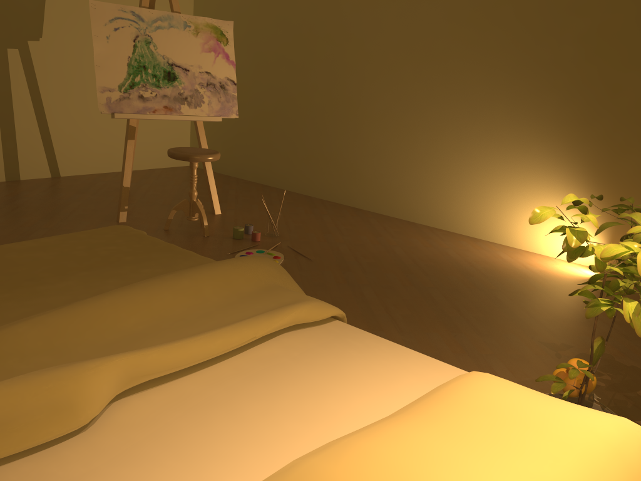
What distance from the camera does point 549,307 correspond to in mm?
3064

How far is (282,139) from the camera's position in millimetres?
5399

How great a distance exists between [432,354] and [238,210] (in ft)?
8.33

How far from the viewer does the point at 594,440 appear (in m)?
0.93

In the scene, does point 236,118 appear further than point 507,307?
Yes

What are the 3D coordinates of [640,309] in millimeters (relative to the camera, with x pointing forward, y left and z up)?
(1190, -687, -148)

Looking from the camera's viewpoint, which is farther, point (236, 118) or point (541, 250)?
point (236, 118)

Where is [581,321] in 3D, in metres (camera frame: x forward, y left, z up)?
(2.91, -1.37, -0.43)

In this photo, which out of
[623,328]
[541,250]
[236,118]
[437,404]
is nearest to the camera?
[437,404]

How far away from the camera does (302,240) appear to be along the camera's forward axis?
3.86 metres

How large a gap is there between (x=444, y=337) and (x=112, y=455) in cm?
181

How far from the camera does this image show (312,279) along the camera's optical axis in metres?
3.14

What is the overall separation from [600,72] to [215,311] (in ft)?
10.6

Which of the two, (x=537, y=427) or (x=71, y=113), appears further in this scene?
(x=71, y=113)

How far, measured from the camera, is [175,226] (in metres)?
3.91

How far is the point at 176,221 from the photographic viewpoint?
404cm

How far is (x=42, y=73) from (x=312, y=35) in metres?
2.36

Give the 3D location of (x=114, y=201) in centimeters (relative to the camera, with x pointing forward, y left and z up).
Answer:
(443, 165, 31)

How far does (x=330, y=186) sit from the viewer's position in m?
5.15

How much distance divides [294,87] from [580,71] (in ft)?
8.19

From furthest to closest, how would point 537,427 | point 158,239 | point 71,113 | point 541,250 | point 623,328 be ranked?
point 71,113 → point 541,250 → point 623,328 → point 158,239 → point 537,427

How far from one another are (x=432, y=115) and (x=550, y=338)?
2292 mm

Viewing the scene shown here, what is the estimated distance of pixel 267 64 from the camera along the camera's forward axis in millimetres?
5353
